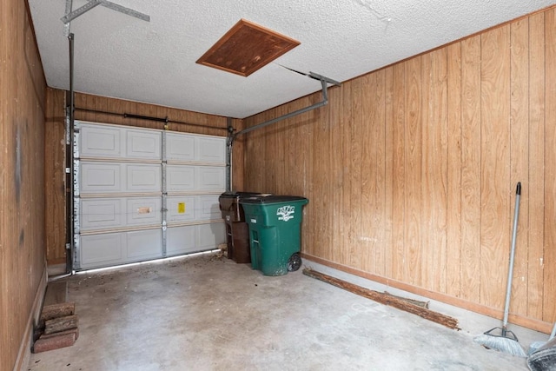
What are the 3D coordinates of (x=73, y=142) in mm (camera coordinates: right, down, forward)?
(-2887, -601, 3680)

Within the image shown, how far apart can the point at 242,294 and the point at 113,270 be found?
2.30 meters

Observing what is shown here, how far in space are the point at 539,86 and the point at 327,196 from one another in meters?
2.39

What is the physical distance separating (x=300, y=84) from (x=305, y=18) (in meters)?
1.49

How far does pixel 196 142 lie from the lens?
5.04m

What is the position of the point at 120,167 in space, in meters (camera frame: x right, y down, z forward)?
(-2.56, -0.30, 4.24)

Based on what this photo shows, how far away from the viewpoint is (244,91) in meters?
3.95

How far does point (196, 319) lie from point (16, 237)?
5.17 ft

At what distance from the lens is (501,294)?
2221 millimetres

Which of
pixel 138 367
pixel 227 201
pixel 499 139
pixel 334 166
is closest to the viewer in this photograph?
pixel 138 367

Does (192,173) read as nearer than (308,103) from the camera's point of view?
No

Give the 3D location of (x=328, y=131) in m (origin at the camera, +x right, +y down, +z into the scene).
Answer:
(0.73, -0.78, 3.77)

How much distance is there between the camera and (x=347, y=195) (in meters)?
3.51

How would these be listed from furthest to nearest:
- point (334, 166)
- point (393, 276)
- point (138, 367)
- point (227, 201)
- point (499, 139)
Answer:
point (227, 201) → point (334, 166) → point (393, 276) → point (499, 139) → point (138, 367)

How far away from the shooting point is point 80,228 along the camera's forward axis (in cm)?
393

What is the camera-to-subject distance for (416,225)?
2793 millimetres

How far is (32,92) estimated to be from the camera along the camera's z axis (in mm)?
2398

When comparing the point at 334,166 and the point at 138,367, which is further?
the point at 334,166

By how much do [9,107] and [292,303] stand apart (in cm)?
279

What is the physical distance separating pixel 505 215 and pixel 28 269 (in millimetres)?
3968

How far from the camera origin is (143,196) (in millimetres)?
4480

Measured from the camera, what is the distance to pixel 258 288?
129 inches

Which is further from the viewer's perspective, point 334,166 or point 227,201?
point 227,201
